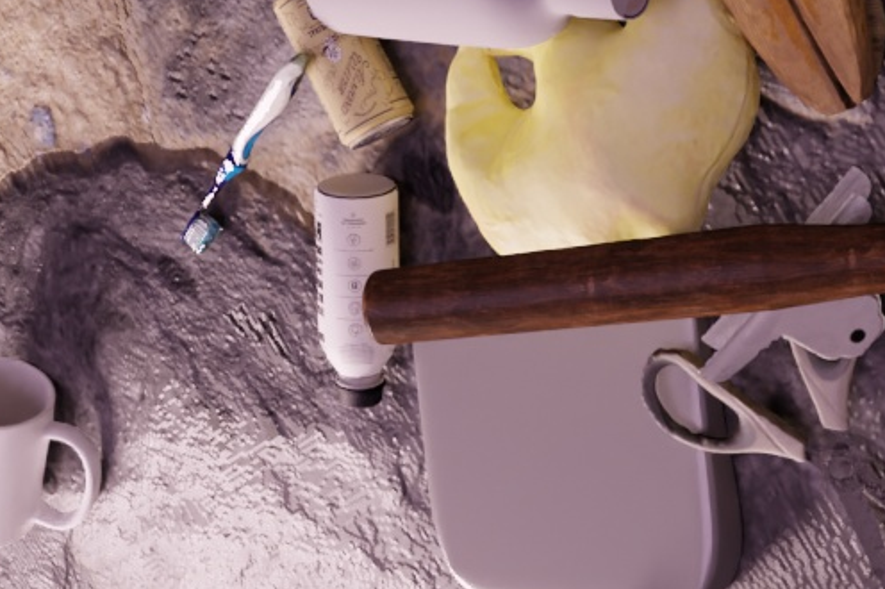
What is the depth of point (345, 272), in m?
0.79
